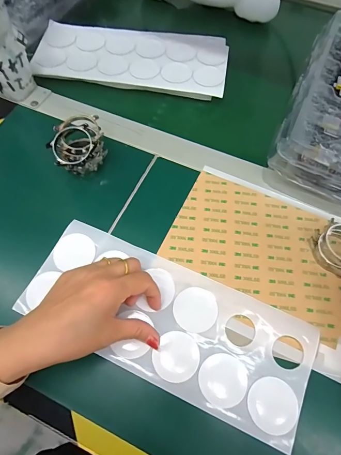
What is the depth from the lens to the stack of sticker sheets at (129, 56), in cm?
45.9
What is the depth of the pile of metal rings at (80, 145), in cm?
36.6
